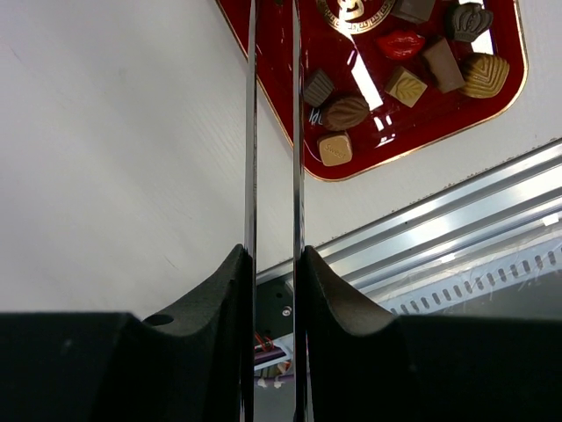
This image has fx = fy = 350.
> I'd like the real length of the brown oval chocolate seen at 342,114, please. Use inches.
Roughly 1.3 in at its longest.
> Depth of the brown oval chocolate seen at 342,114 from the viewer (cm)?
I'd estimate 24.7 cm.
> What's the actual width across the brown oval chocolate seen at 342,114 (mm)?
Close to 21 mm.
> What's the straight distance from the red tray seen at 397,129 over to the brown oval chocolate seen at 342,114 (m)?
roughly 0.051 m
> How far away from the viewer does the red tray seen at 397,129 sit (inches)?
10.5 in, roughly.
